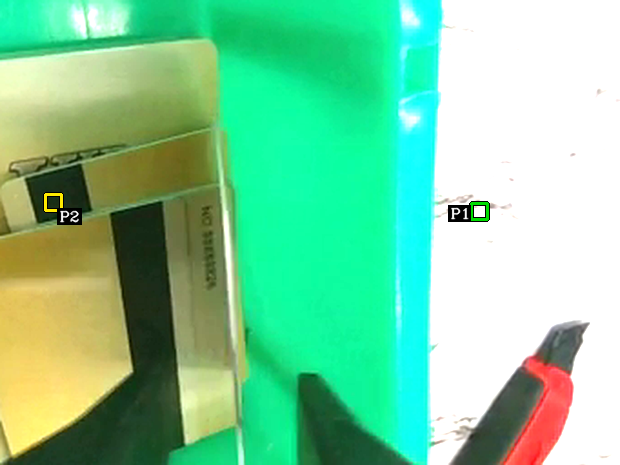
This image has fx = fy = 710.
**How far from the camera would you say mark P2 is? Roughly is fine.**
Somewhere near 16cm.

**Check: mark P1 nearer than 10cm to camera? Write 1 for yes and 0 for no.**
0

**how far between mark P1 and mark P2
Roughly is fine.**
15cm or so.

